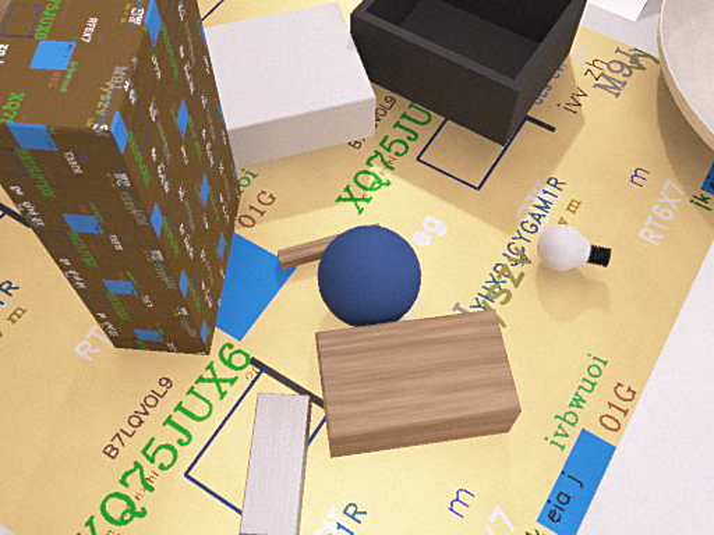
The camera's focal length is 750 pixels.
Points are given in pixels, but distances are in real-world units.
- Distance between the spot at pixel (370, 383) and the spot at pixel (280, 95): 19.3cm
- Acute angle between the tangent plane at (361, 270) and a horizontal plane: 24 deg
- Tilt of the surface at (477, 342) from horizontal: 0 deg
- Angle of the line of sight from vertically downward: 29 deg
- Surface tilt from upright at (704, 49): 90 deg
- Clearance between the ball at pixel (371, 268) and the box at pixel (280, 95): 8.5cm
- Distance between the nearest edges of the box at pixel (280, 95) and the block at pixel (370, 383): 14.1cm
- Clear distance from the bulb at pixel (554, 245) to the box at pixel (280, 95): 12.7cm
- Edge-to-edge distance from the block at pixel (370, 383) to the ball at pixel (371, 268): 0.4cm
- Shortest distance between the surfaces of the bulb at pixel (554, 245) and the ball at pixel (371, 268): 7.4cm
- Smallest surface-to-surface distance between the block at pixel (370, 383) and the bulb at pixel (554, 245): 5.5cm
